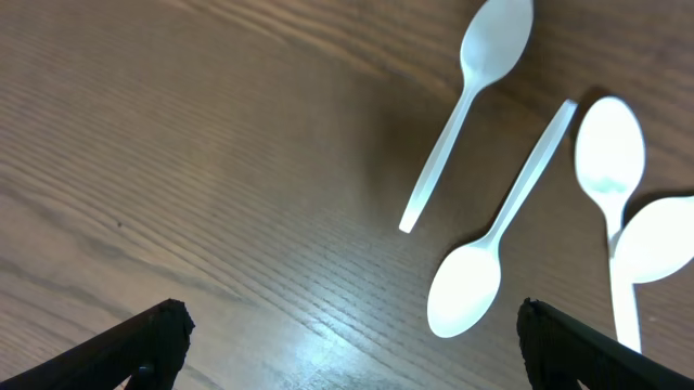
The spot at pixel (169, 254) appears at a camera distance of ten inches.
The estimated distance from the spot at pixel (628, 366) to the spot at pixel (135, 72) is thirteen inches.
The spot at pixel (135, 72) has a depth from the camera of eleven inches.
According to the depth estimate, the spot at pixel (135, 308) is ten inches from the camera.
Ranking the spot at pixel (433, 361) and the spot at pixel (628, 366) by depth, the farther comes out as the spot at pixel (433, 361).
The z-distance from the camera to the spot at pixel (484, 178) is nine inches.
